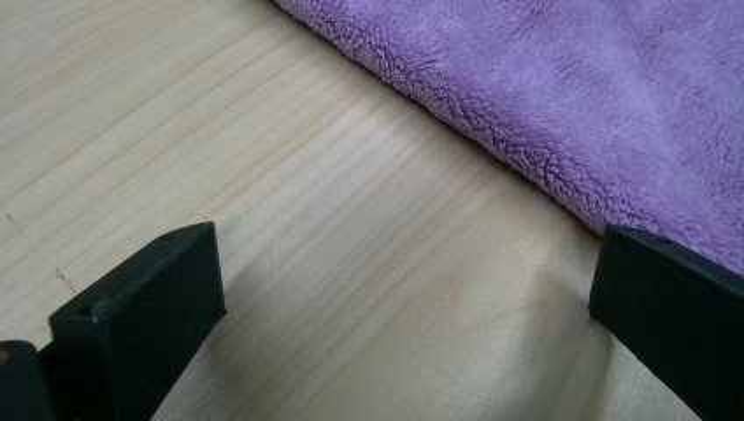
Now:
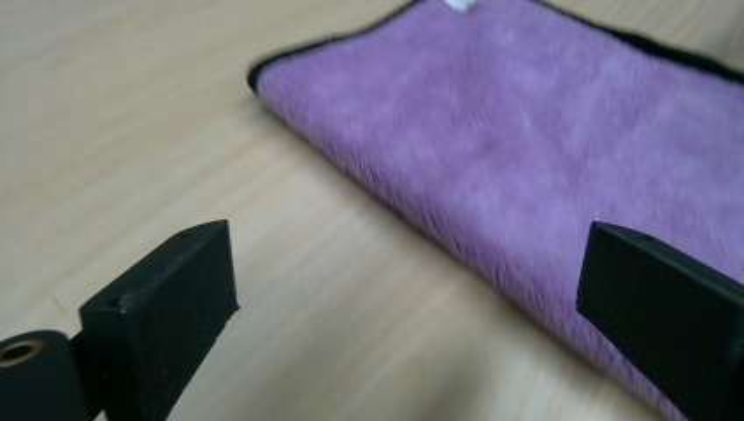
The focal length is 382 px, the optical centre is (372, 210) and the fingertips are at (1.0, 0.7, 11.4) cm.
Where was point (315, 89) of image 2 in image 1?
out of view
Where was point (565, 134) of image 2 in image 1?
[635, 2]
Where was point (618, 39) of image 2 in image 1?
out of view
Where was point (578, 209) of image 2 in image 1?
[654, 91]
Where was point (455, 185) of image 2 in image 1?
[493, 64]
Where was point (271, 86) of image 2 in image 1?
out of view
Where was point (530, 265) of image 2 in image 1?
[592, 160]
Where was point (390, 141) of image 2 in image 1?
[409, 15]
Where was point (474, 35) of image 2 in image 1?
out of view
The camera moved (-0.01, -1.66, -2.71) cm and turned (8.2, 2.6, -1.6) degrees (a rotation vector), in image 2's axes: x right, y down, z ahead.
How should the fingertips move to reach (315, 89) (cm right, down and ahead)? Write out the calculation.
Same point in image 1: out of view, so can't triangulate
Depth ~ 17.7 cm
Right of the camera = (x - centre x) * depth / focal length = (315 - 372) * 17.7 / 382 = -2.6 cm
Down from the camera = (y - centre y) * depth / focal length = (89 - 210) * 17.7 / 382 = -5.6 cm
Offset = (right, down, depth) - fingertips = (-2.6, -5.6, 17.7) - (1.0, 0.7, 11.4) = (-3.6, -6.3, 6.3) cm
Between the fingers? no
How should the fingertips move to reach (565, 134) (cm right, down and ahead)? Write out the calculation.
Same point in image 1: (635, 2)
Lens distortion: small
With the camera's turn undone = (635, 2) rotated by (-8.2, -2.6, 1.6) degrees = (600, 79)
Shift in y = 79 - 134 = -55 px
Pixels from centre = 79 - 210 = -131 px
Depth = (focal length * move down - pixels from centre * move ahead) / shift = (382 * (-1.66) - (-131) * (-2.71)) / (-55) = (-634.12 - 355.01) / (-55) = -989.13 / (-55) = 18.0 cm
Right of the camera = (x - centre x) * depth / focal length = (565 - 372) * 18.0 / 382 = 9.1 cm
Down from the camera = (y - centre y) * depth / focal length = (134 - 210) * 18.0 / 382 = -3.6 cm
Offset = (right, down, depth) - fingertips = (9.1, -3.6, 18.0) - (1.0, 0.7, 11.4) = (8.1, -4.3, 6.6) cm
Between the fingers? no
